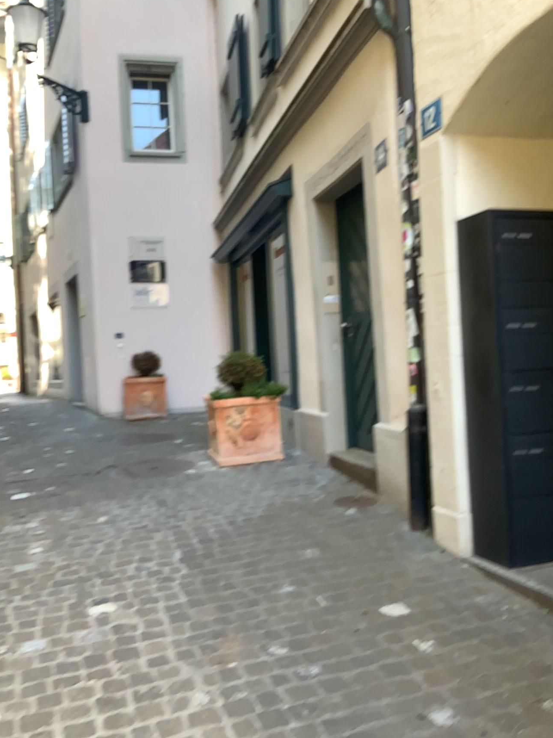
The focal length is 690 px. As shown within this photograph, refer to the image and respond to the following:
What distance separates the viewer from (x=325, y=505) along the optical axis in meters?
4.42

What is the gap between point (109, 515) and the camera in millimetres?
4400

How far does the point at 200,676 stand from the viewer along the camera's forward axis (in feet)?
8.12

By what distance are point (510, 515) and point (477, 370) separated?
2.34ft

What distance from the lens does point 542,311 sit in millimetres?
3291

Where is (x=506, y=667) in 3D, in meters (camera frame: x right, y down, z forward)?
(0.82, 1.06, 2.48)

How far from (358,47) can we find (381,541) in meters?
3.07

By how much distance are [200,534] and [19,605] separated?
1.11 m

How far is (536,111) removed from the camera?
11.0 feet

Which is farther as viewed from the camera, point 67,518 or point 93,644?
point 67,518

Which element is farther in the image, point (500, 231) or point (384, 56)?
point (384, 56)

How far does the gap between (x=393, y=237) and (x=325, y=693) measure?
2597mm

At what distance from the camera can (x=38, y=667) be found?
2601 millimetres

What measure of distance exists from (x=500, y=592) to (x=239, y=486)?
223 cm

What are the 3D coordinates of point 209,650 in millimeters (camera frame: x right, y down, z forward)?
(-255, 1076, 2652)

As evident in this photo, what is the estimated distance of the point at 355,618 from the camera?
2891 mm

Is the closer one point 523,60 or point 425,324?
point 523,60

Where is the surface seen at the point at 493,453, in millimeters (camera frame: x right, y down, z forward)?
(1061, 414, 3383)

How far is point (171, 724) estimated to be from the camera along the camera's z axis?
221cm

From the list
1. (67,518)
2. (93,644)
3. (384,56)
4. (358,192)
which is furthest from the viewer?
(358,192)

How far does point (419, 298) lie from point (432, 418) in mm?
657

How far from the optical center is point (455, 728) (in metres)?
2.14

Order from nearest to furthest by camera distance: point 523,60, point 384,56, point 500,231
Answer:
point 523,60, point 500,231, point 384,56
